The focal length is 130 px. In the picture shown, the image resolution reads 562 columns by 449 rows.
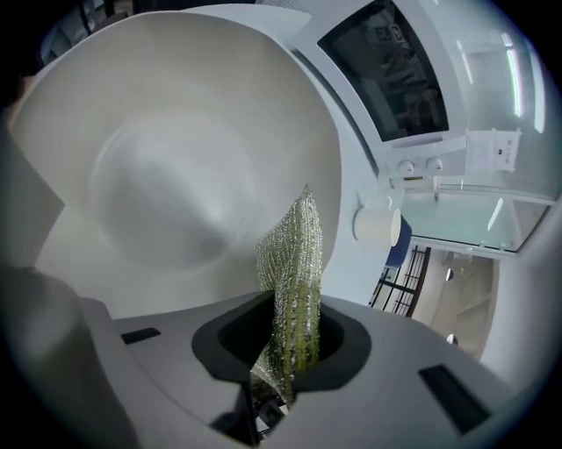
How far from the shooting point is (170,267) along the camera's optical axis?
0.371 feet

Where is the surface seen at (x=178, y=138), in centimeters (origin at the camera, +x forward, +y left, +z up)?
(10.8, 11.5, 9.5)

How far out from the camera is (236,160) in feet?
0.47

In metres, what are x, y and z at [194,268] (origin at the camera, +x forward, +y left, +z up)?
(0.127, 0.099, -0.049)

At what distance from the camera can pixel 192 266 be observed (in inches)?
4.96

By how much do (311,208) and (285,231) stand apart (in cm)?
2.6

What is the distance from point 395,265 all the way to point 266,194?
0.68 meters

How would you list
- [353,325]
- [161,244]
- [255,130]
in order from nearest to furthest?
[353,325] → [161,244] → [255,130]

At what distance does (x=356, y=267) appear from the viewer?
31.3cm

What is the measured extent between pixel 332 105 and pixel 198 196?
31.8 centimetres

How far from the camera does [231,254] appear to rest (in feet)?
0.48

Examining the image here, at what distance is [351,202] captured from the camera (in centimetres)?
27.6

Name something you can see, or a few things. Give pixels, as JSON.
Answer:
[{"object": "green mesh scrubber", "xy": [294, 262]}]

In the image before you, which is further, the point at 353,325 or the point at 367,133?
the point at 367,133

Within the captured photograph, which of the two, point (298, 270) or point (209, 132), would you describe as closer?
point (298, 270)

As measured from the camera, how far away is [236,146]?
0.458 ft

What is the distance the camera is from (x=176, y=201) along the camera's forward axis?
0.11 m

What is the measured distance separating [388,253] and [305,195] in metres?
0.57
